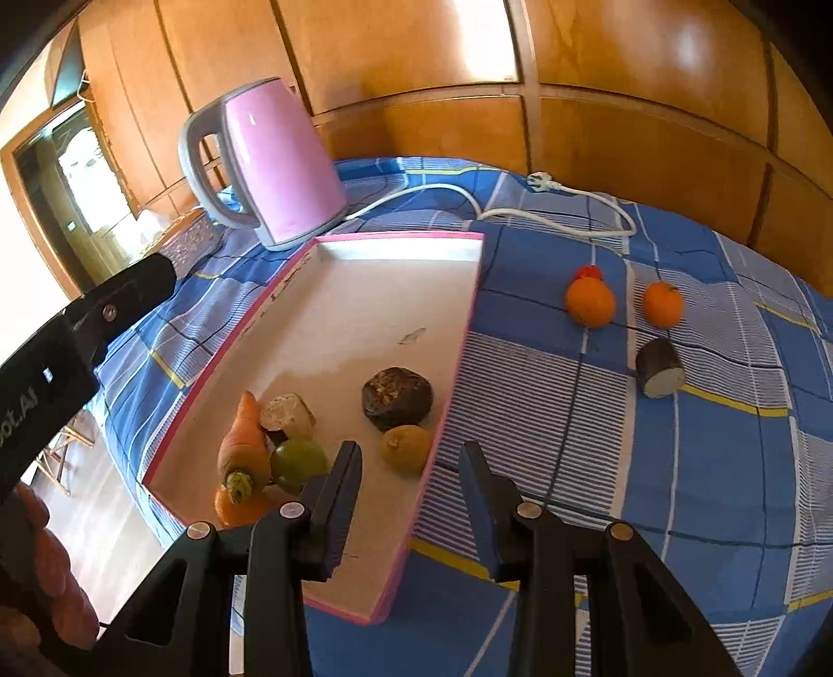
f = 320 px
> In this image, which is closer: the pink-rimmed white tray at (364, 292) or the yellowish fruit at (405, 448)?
yellowish fruit
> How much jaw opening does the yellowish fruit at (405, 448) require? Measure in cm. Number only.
2.7
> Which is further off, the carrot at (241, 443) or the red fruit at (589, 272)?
red fruit
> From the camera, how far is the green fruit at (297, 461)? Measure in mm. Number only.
153
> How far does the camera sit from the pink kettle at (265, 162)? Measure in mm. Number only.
297
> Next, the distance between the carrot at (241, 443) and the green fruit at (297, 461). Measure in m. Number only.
0.031
